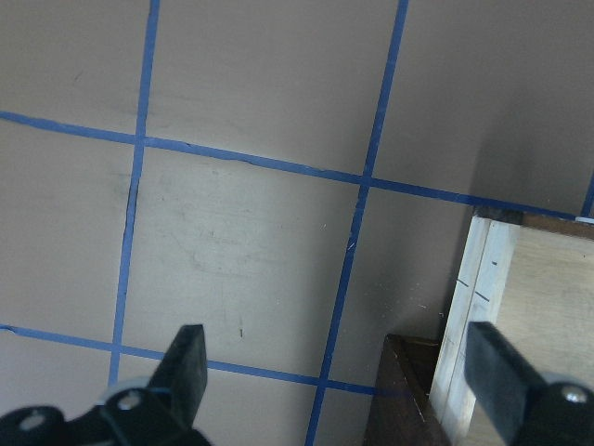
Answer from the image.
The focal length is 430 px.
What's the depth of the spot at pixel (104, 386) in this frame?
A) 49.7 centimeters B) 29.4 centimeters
A
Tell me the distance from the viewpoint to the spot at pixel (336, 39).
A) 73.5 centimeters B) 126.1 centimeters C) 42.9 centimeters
C
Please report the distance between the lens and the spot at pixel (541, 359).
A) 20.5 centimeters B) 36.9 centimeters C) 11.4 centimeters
B
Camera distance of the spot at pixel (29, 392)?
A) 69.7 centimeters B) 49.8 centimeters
B
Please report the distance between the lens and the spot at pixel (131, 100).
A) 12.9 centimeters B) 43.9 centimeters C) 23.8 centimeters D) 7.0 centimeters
B
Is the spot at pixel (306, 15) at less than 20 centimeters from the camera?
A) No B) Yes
A
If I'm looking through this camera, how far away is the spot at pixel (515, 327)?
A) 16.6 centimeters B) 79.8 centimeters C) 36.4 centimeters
C
